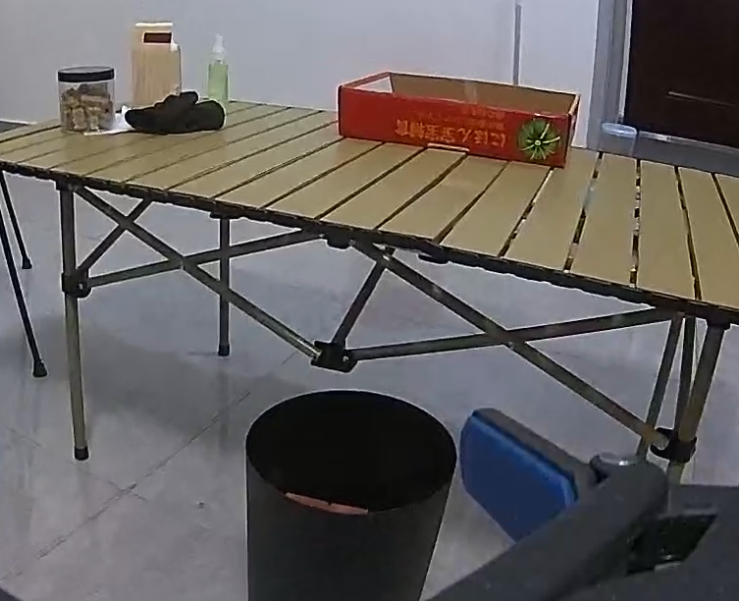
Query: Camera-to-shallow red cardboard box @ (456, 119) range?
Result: The camera is 96.7 centimetres from the shallow red cardboard box @ (456, 119).
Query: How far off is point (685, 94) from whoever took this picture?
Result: 391.9 centimetres, roughly.
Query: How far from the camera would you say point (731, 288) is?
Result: Depth: 60.2 centimetres.
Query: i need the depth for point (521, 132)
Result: 94.2 centimetres, roughly.
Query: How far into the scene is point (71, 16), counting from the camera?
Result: I'd say 268.9 centimetres.
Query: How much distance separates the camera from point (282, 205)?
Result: The depth is 72.1 centimetres.
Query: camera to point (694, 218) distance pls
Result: Roughly 78.8 centimetres from the viewpoint.
